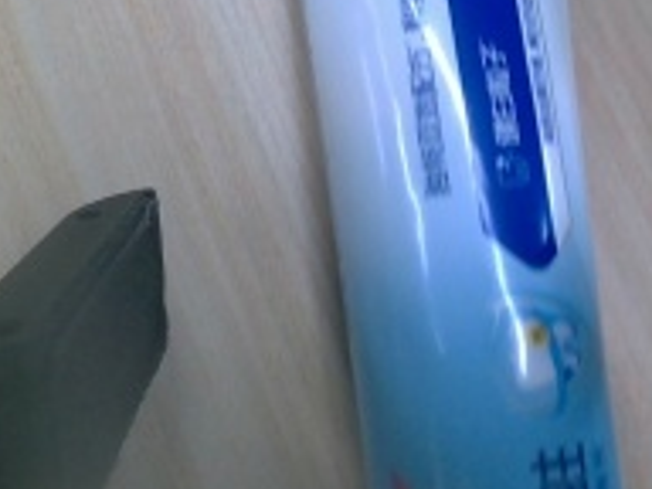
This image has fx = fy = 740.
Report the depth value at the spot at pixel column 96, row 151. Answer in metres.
around 0.131 metres
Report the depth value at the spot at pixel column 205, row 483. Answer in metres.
around 0.131 metres
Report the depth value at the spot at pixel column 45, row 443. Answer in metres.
around 0.067 metres
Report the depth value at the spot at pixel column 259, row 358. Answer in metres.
around 0.132 metres
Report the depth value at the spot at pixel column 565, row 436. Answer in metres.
around 0.100 metres
